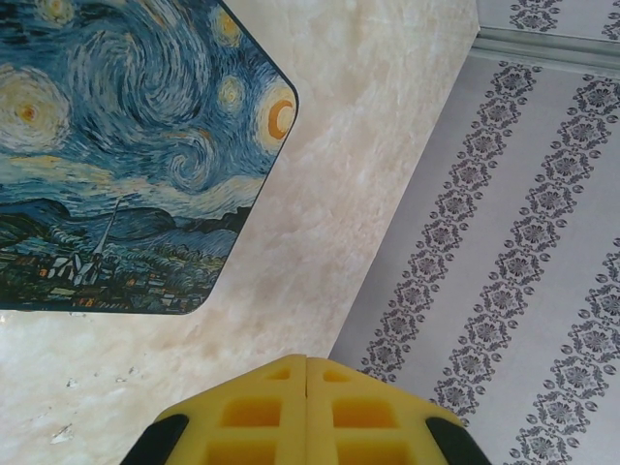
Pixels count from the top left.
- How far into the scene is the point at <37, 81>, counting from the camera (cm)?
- About 10.4 centimetres.
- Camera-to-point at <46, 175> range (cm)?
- Looks like 11.5 centimetres.
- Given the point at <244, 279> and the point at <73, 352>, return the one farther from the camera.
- The point at <244, 279> is further away.
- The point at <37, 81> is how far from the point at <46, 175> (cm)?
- Just about 2.7 centimetres.
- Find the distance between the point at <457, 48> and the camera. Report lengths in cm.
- 58.1 centimetres or so.
